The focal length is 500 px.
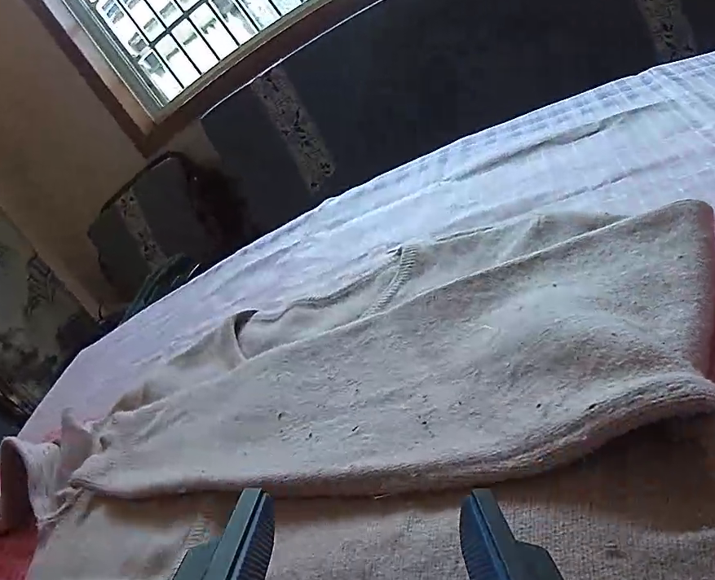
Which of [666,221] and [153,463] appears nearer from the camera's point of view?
[666,221]

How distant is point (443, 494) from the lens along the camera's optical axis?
169 mm

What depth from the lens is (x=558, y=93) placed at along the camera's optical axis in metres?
1.001

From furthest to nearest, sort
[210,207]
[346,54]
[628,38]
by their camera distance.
[210,207]
[346,54]
[628,38]

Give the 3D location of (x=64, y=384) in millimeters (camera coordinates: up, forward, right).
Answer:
(-141, 736, -496)

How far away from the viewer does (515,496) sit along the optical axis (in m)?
0.148

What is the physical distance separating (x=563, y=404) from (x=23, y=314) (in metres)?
2.254

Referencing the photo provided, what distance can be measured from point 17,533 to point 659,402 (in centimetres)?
55.5

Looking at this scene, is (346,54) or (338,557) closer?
(338,557)

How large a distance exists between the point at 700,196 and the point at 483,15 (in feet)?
3.332

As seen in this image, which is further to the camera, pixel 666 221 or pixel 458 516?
pixel 666 221

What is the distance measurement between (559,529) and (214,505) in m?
0.175

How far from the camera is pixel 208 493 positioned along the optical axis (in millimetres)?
242

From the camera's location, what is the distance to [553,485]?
0.468 feet

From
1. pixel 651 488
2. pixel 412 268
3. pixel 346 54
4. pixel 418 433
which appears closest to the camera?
pixel 651 488

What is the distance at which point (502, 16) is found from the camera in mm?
1028

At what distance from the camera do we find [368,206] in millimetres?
504

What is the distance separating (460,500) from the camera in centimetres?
16.3

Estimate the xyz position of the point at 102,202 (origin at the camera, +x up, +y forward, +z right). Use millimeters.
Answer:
(404, 1916, -1067)

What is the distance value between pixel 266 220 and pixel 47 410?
0.953 meters

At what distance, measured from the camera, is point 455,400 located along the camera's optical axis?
0.631 ft

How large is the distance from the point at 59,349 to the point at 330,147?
148.5 centimetres

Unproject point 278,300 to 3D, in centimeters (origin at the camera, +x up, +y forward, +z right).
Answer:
(-0.8, 43.8, -6.9)
